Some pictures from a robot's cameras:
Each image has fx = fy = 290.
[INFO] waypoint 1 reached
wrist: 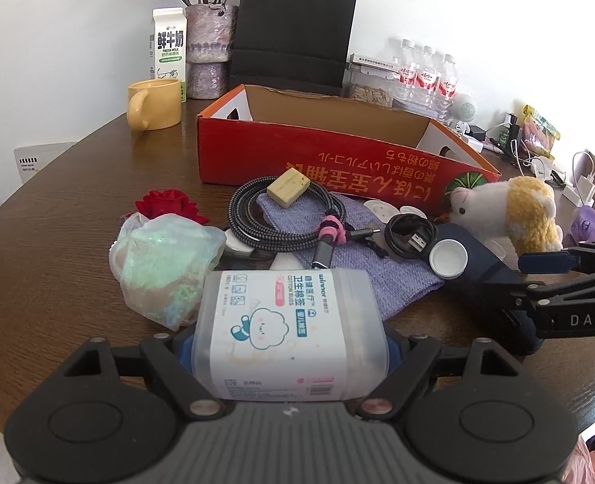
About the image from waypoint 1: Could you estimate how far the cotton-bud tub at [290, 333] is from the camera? 114 mm
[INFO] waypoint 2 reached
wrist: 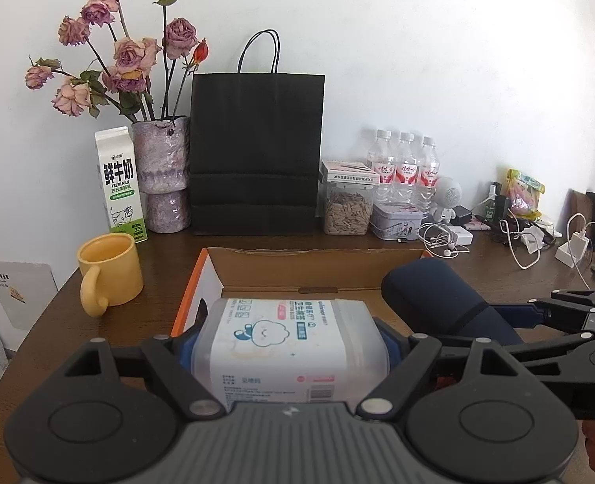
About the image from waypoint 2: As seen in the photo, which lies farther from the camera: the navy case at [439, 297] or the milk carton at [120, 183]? the milk carton
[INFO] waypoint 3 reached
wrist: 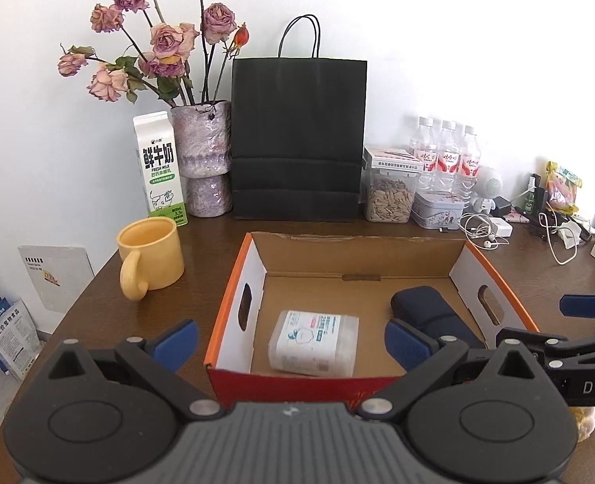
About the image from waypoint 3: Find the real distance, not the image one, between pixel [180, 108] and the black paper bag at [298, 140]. 235 mm
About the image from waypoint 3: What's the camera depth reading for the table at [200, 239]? 527 mm
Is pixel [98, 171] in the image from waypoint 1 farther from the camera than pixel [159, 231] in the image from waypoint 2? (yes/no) no
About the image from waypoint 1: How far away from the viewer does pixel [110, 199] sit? 253 mm
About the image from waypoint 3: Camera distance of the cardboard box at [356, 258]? 411 mm
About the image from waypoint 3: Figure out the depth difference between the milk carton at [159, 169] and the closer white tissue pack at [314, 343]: 237 mm
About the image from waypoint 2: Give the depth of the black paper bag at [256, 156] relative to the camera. 541 mm
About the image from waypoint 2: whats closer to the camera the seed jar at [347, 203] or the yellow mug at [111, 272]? the yellow mug
